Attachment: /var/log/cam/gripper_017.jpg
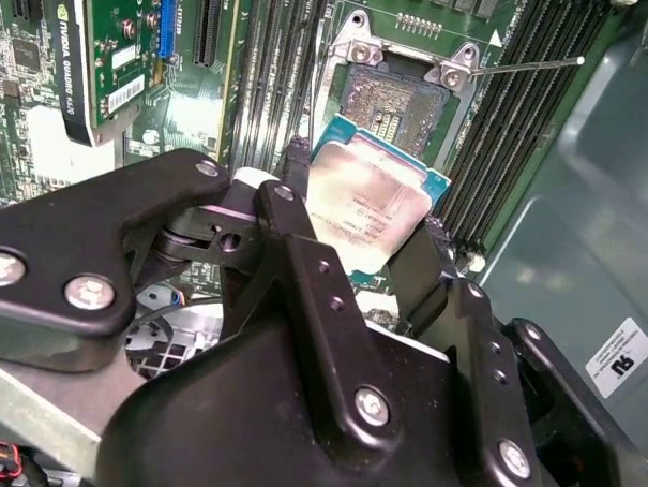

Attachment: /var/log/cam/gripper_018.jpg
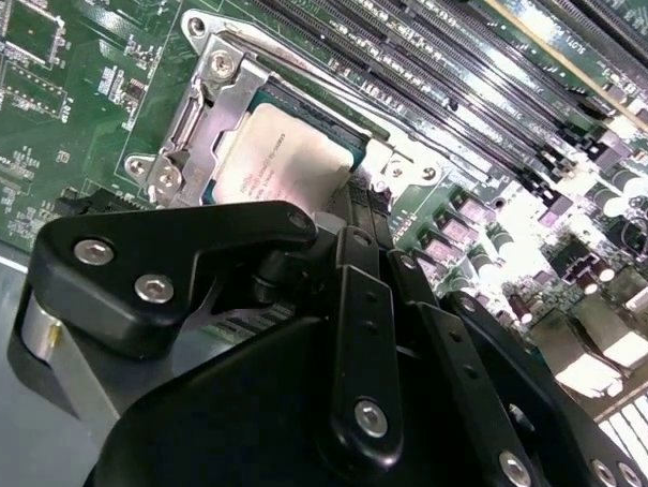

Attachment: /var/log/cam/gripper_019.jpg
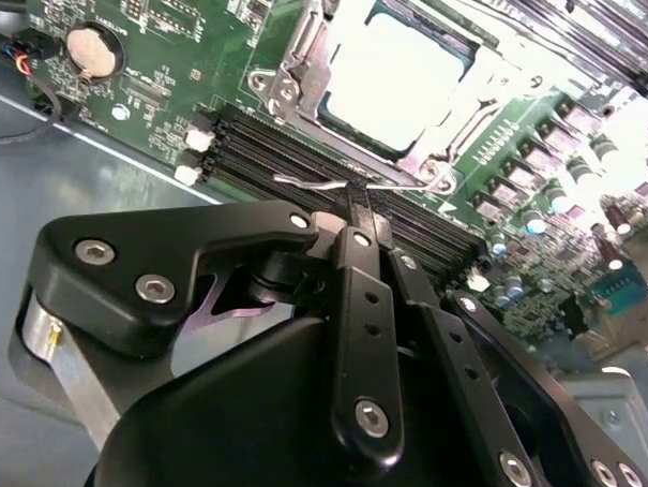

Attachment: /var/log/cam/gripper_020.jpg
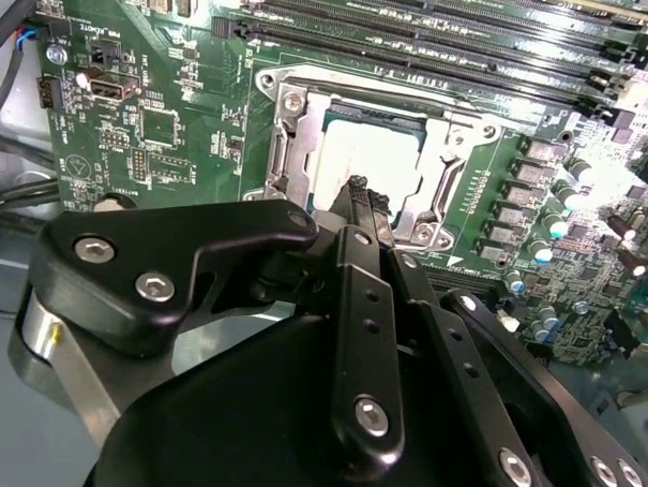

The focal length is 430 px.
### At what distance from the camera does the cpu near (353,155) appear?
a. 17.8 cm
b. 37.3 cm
a.

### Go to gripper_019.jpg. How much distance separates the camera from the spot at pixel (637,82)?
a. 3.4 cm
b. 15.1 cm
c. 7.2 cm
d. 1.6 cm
b.

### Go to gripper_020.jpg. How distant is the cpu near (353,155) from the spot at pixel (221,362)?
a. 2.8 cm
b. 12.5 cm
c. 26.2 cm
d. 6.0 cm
b.

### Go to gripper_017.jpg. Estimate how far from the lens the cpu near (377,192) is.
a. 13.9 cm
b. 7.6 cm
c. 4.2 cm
a.

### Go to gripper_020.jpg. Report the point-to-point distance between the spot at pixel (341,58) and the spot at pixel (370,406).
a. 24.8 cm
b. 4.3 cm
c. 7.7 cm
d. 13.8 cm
d.

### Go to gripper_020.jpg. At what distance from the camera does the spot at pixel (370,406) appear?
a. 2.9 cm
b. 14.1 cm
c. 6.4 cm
c.

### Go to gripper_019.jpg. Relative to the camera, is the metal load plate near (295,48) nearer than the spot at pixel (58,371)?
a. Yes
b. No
b.

